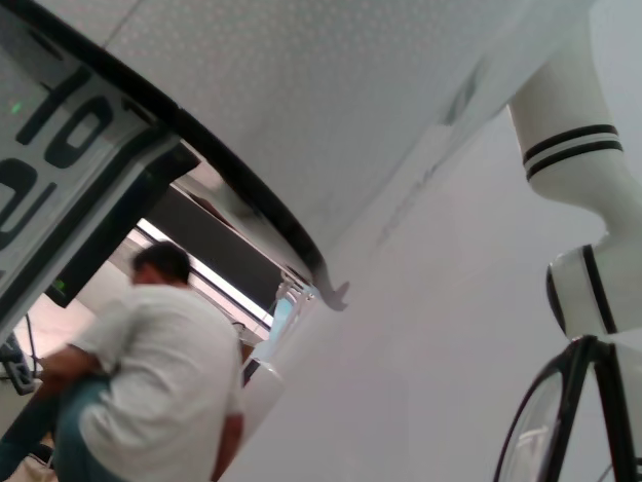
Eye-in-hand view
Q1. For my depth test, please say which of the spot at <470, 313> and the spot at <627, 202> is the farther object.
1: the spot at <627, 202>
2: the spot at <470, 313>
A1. 2

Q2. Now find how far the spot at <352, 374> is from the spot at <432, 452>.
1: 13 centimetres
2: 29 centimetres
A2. 1

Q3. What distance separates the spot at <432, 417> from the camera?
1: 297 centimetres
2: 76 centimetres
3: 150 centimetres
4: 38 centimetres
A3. 2

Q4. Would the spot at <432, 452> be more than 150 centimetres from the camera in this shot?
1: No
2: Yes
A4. 1

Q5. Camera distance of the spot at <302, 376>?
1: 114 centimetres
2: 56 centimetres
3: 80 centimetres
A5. 3

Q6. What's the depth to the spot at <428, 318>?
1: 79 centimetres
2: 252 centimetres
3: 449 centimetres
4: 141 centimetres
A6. 1

